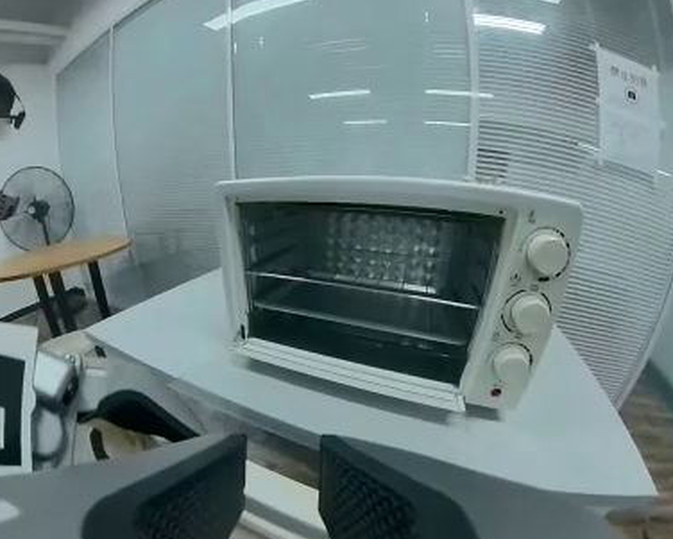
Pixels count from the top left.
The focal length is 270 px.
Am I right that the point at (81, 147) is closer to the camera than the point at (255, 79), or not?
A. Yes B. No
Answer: B.
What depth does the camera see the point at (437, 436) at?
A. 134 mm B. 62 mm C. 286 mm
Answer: C.
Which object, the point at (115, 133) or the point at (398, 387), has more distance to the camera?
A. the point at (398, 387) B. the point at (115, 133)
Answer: B.
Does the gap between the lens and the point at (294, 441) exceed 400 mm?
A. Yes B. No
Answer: B.
